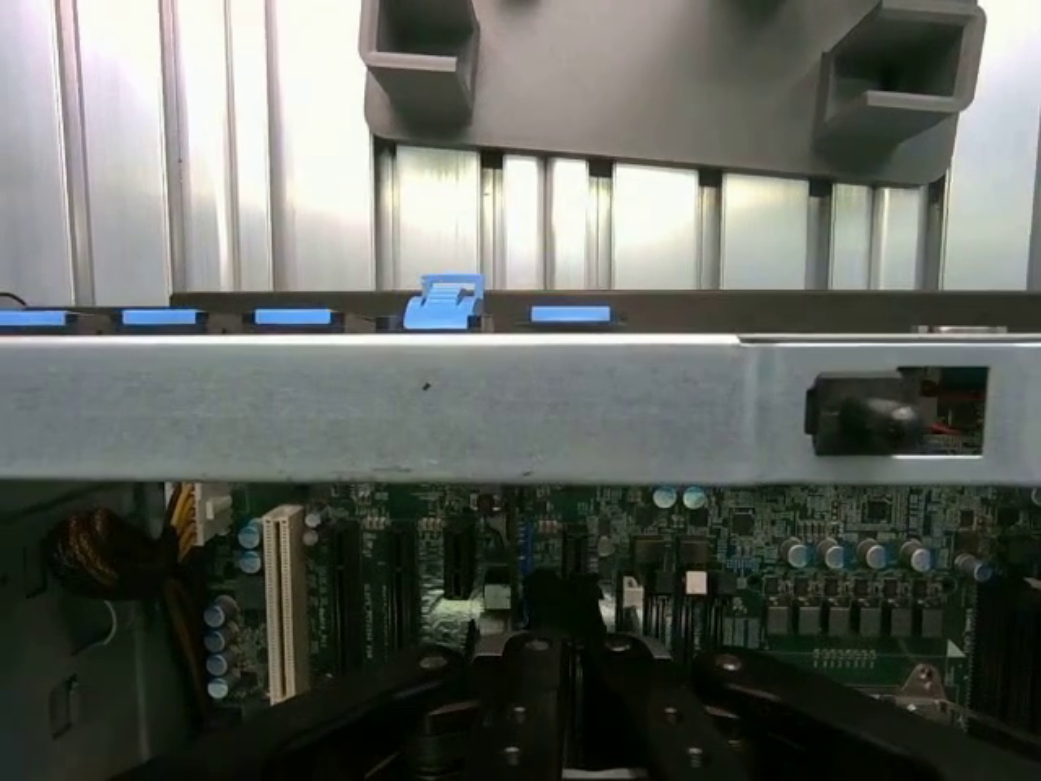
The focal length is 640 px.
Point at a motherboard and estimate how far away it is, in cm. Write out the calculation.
Position in the image: (851, 584)
Endpoints: (210, 599), (976, 591)
Apparent size = sqrt((976 - 210)**2 + (599 - 591)**2) = 766 px
Real size ~ 27.2 cm
Depth = focal length * real size / apparent size = 640 * 27.2 / 766 = 22.7 cm
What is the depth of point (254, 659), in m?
0.234
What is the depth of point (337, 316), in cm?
9.4
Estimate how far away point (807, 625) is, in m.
0.217
